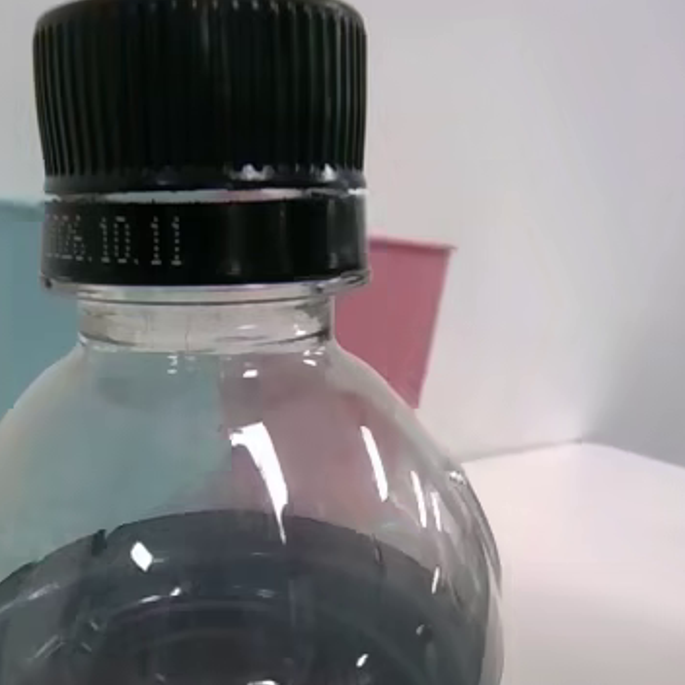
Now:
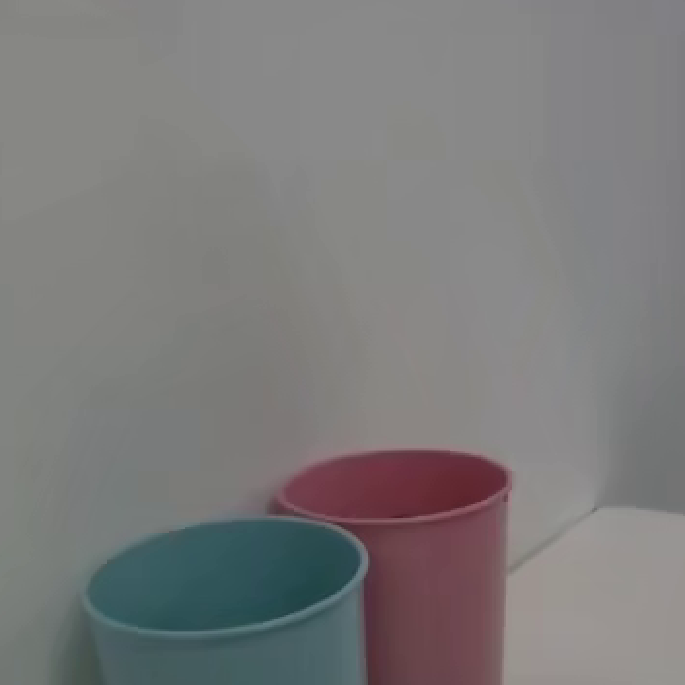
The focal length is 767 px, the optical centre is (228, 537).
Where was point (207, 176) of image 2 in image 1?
out of view
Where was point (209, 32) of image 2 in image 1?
out of view
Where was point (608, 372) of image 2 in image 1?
[624, 292]
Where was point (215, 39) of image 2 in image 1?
out of view
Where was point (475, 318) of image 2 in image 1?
[488, 155]
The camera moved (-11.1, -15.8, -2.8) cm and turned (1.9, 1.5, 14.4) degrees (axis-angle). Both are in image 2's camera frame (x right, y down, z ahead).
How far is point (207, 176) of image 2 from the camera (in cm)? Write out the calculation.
Same point in image 1: out of view, so can't triangulate
Estimated depth ≈ 49.8 cm
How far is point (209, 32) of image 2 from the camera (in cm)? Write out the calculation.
Same point in image 1: out of view, so can't triangulate
Estimated depth ≈ 48.0 cm
